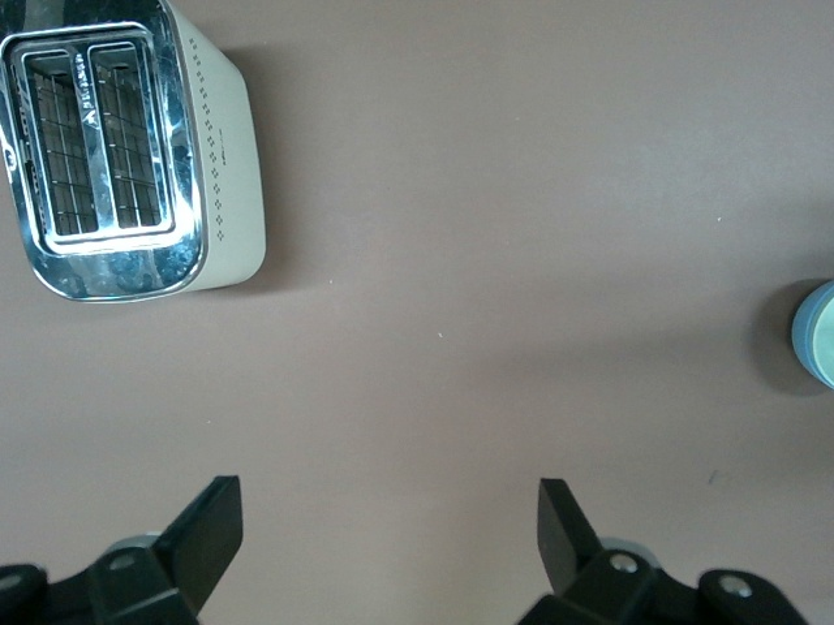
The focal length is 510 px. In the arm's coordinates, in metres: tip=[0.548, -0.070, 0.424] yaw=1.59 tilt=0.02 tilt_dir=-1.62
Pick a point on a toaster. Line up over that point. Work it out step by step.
Toaster: pixel (132, 152)
Going straight down, the gripper lands at: (420, 339)
Error right in the image ≈ -0.238 m
Error up in the image ≈ 0.185 m
Image right, in the arm's axes = (cos(yaw), sin(yaw)) = (cos(1.59), sin(1.59)) = (-0.019, 1.000)
Image up, in the arm's axes = (-sin(yaw), cos(yaw)) = (-1.000, -0.019)
Move = error right × image right + error up × image up = -0.238 × (-0.019, 1.000) + 0.185 × (-1.000, -0.019) = (-0.180, -0.242) m
New position = tip + move = (0.548, -0.070) + (-0.180, -0.242) = (0.368, -0.312) m
Distance to move = √((-0.180)² + (-0.242)²) = 0.302 m
Lined up to begin with (within 0.02 m)? 0.302 ≥ 0.02, so no
